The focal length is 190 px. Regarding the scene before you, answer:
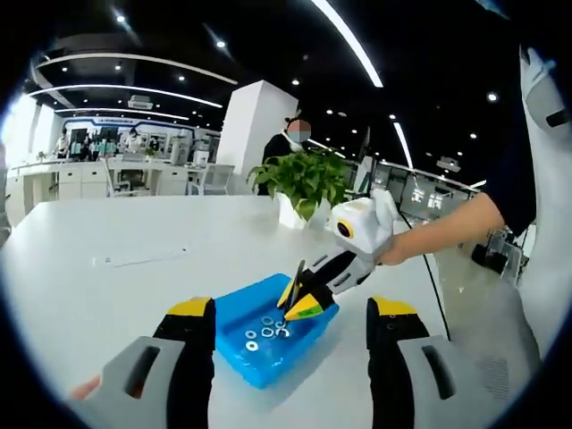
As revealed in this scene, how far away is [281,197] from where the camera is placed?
2.560 feet

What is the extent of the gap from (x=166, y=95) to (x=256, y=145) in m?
3.398

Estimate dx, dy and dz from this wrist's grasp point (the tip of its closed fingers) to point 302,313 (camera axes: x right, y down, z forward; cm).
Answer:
(1.2, 6.4, 9.9)

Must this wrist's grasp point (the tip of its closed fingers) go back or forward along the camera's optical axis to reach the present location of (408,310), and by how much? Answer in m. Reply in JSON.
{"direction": "back", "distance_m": 0.039}

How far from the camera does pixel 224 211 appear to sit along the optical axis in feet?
2.669

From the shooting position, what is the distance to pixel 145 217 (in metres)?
0.518

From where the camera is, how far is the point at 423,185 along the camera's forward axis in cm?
472.7

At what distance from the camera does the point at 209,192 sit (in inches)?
96.23

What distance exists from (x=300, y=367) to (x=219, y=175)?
264.5 centimetres

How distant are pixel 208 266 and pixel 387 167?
20.048 feet

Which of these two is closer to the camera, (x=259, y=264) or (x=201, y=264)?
(x=201, y=264)

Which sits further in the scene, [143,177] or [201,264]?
[143,177]

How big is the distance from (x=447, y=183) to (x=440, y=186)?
0.940 feet

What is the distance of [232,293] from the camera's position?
0.781 feet

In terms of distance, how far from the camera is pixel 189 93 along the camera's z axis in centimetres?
364.0

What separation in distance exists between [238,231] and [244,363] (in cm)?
50.8

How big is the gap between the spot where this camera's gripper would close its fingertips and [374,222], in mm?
144

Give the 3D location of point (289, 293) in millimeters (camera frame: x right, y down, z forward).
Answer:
(-1, 107, 243)

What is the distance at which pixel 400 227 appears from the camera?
130.5cm

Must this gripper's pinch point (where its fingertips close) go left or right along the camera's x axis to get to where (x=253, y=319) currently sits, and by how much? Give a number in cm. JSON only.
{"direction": "left", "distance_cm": 6.0}

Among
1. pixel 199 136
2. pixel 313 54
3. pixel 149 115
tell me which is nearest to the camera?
pixel 313 54

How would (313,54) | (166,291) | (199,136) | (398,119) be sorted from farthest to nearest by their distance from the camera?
(199,136) → (398,119) → (313,54) → (166,291)

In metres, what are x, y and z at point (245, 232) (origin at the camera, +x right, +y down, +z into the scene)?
(-0.149, 0.058, 0.618)

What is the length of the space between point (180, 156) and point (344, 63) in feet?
10.237

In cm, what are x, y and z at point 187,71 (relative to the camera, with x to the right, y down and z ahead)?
(-212.2, -298.5, 260.4)

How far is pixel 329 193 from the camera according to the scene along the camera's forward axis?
0.691m
